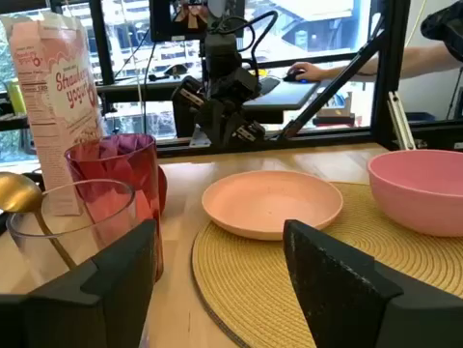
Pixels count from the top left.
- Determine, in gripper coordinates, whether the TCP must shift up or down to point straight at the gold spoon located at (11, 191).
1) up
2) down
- 2
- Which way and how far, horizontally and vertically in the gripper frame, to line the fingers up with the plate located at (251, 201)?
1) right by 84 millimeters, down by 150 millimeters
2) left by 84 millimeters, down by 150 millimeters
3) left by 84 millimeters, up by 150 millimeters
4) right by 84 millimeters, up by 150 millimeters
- 1
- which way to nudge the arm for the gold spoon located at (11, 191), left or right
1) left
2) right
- 1
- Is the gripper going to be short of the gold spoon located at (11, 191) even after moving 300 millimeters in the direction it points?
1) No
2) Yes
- 1
